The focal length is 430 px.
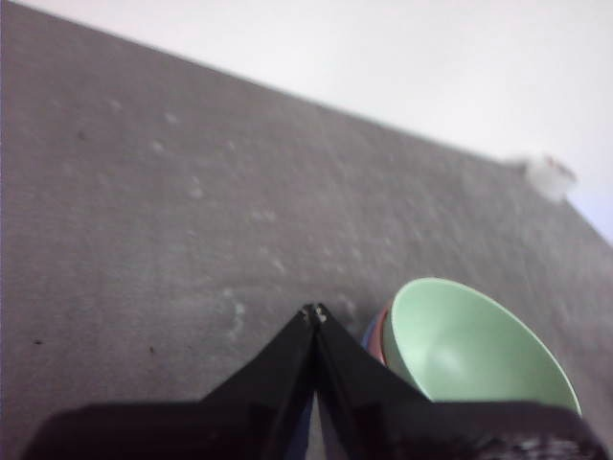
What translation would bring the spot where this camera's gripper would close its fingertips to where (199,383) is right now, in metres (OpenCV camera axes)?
(-0.085, 0.087, 0.191)

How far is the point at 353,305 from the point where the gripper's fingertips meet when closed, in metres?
0.339

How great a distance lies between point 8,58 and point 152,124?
17.4 cm

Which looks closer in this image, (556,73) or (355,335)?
(355,335)

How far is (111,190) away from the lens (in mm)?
427

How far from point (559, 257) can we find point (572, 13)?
472mm

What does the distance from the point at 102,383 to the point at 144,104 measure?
0.386 meters

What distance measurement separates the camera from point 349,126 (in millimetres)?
824

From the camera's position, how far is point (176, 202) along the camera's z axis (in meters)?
0.457

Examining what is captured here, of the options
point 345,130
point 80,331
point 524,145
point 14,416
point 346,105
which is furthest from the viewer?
point 524,145

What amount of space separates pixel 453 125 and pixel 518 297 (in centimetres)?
47.6

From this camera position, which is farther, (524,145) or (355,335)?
(524,145)

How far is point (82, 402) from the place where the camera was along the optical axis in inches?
11.01

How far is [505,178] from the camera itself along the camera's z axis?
101.4cm

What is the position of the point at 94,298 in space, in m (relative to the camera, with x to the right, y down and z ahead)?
(-0.168, 0.052, 0.335)

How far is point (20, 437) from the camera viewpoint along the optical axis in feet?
0.823

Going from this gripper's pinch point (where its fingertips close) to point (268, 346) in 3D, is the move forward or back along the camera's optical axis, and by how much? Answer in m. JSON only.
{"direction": "back", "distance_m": 0.031}

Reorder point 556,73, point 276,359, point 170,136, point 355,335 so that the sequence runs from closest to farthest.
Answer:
1. point 276,359
2. point 355,335
3. point 170,136
4. point 556,73

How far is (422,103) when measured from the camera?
91.1 centimetres

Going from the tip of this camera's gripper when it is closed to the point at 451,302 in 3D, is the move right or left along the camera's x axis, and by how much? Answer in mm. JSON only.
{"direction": "right", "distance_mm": 123}

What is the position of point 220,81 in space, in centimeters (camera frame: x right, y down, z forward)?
(-15.3, -24.4, 71.5)

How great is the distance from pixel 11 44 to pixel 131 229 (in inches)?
12.88

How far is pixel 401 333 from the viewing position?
0.372 m

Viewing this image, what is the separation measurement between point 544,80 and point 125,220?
915 mm

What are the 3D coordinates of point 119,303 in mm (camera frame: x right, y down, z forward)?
(-152, 57, 342)

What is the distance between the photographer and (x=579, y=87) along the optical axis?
98.0 cm

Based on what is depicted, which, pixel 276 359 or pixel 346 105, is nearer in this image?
pixel 276 359
